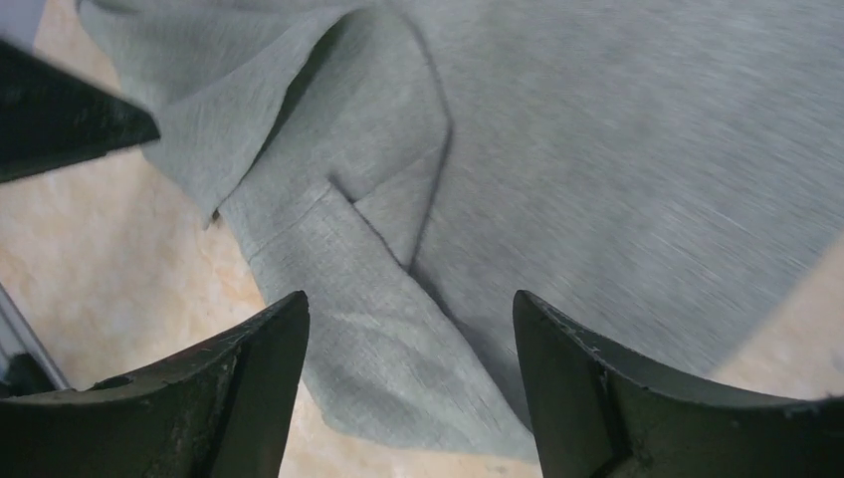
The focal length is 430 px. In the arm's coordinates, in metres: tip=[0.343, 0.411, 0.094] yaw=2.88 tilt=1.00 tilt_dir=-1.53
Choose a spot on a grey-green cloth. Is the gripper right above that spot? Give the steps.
Grey-green cloth: at (447, 153)
Where the gripper would land: (473, 291)
Error right in the image: about -0.013 m
Error up in the image: about 0.070 m
Image right, in the arm's axes = (cos(yaw), sin(yaw)) = (cos(2.88), sin(2.88)) = (-0.966, 0.259)
Image up, in the arm's axes = (-sin(yaw), cos(yaw)) = (-0.259, -0.966)
Move = error right * image right + error up * image up = -0.013 * (-0.966, 0.259) + 0.070 * (-0.259, -0.966) = (-0.006, -0.071) m
Goal = tip + move = (0.343, 0.411) + (-0.006, -0.071) = (0.337, 0.340) m
Distance to move = sqrt((-0.006)^2 + (-0.071)^2) = 0.071 m
Lined up (within 0.02 m)? 0.071 >= 0.02, so no
